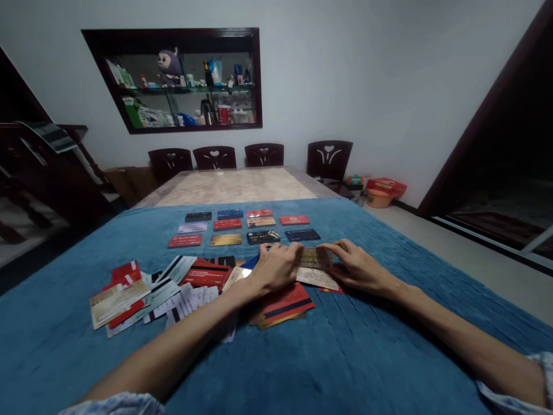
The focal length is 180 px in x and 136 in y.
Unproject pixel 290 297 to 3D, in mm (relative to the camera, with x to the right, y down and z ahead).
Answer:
(23, 208, 321)

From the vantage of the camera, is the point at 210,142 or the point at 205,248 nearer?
the point at 205,248

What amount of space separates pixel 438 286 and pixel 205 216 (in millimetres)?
610

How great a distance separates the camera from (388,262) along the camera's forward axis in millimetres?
437

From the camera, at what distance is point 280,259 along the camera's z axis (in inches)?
12.55

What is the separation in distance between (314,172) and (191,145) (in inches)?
52.11

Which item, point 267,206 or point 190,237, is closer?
point 190,237

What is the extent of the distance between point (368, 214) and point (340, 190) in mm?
1451

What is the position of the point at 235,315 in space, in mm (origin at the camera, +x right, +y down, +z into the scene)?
(-67, 229, 282)

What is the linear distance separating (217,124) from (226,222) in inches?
66.23

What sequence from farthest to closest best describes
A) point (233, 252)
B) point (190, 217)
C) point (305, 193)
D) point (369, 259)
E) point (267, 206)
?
point (305, 193) > point (267, 206) > point (190, 217) > point (233, 252) > point (369, 259)

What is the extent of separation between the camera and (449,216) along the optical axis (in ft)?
6.947

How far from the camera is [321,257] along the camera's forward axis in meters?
0.389

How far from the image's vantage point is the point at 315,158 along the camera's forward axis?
76.19 inches

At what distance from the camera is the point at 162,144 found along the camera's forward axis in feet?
5.641

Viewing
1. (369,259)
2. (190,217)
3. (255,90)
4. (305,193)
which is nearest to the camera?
(369,259)

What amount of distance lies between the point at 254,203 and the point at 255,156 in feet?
4.413

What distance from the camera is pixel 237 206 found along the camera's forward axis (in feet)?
2.329

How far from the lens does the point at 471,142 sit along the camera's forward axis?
150.4 cm

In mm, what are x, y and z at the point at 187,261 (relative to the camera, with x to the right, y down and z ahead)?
(-204, 163, 390)

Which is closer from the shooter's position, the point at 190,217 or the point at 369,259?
the point at 369,259

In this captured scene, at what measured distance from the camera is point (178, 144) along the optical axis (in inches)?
68.25

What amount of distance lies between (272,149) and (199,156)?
0.763 m
